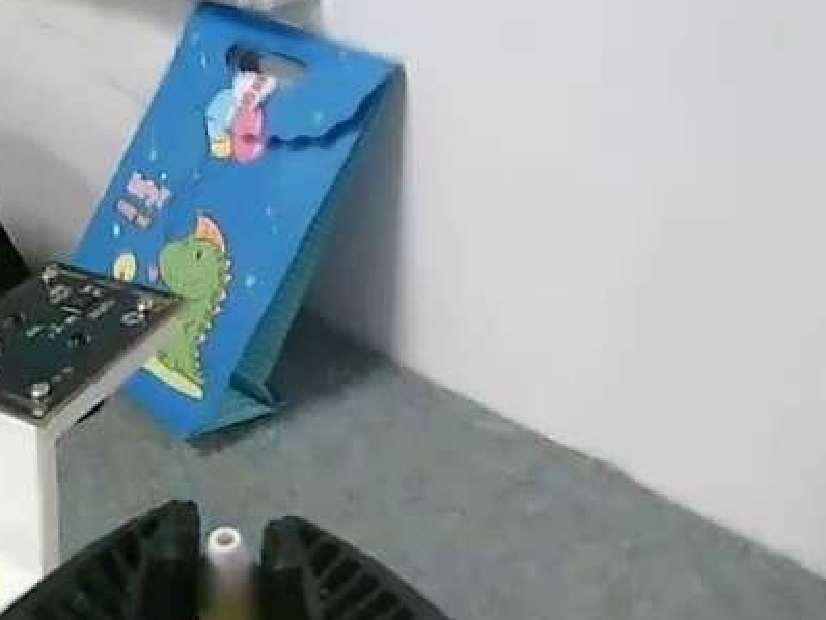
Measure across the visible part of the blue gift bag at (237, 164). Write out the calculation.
Physical size ≈ 27.7 cm
Opposite edges: (145, 405), (291, 24)
Apparent size = √((291 − 145)² + (405 − 24)²) = 408 px
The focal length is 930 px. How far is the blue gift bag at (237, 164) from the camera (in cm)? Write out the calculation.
Distance from the camera = focal length × physical size / apparent size = 930 × 27.7 / 408 = 63.1 cm
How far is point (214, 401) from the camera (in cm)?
59.5
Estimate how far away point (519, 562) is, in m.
0.51
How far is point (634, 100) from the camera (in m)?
0.47
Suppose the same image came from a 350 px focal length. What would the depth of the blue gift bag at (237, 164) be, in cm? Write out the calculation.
Distance from the camera = focal length × physical size / apparent size = 350 × 27.7 / 408 = 23.8 cm
